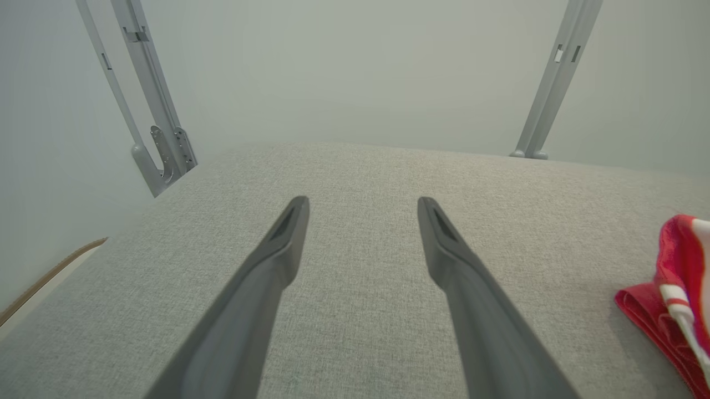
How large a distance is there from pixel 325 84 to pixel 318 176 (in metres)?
0.411

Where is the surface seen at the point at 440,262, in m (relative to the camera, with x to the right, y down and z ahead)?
(0.025, 0.022, 0.081)

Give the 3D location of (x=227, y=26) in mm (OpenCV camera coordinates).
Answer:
(-306, -384, 626)

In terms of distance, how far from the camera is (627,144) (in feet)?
2.206

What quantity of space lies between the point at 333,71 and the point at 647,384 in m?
0.694

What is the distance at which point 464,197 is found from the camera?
31.2cm

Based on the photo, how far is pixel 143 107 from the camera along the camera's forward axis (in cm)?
71.2

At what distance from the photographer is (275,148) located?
439 mm

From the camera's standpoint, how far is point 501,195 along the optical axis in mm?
317

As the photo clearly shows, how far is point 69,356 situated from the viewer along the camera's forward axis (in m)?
0.174

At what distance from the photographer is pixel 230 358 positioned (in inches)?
2.22

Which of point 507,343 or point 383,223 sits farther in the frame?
point 383,223

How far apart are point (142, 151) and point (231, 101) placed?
0.261m

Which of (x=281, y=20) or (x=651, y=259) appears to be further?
(x=281, y=20)

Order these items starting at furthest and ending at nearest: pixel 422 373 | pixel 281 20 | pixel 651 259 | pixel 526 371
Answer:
pixel 281 20 → pixel 651 259 → pixel 422 373 → pixel 526 371

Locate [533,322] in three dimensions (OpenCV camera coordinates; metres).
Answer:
(0.129, 0.098, 0.192)

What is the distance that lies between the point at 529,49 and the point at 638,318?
59.4 cm

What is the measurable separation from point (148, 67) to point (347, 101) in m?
0.528

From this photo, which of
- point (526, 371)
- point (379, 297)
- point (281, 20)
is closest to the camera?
point (526, 371)

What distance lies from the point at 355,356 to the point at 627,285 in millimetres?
231

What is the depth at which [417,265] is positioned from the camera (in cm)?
23.3

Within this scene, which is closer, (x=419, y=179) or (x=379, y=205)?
(x=379, y=205)

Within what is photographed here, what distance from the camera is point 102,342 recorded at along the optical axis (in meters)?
0.182
